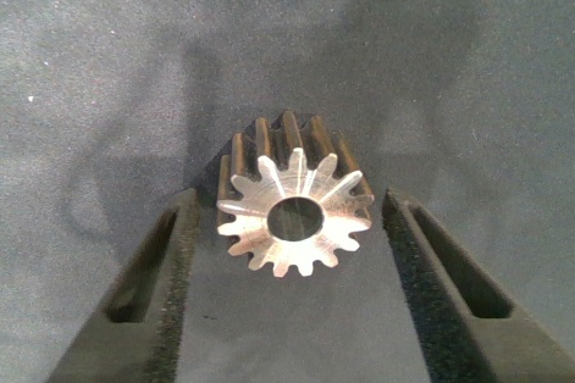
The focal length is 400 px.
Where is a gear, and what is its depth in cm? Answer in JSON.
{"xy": [294, 194], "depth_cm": 10.0}
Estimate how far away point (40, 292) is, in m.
0.16
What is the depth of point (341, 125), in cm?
11.9
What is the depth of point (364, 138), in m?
0.12
